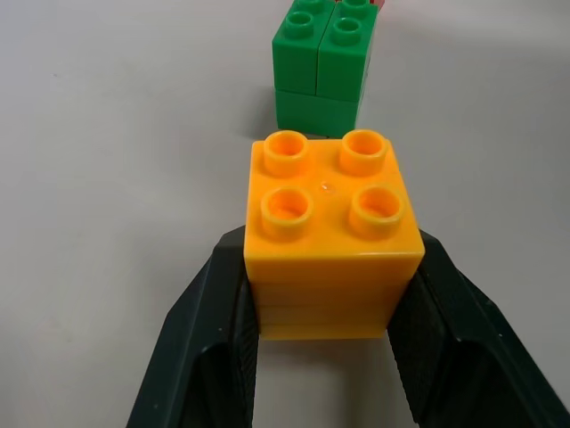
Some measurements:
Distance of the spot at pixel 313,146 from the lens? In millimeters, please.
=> 83 mm.
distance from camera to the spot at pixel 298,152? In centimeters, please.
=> 7.6 cm.
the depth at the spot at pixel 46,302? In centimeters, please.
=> 10.1 cm.
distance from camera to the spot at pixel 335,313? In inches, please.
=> 3.1 in.
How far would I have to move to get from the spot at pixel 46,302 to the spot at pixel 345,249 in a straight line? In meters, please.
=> 0.090 m.
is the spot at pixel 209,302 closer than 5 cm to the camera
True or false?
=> False.
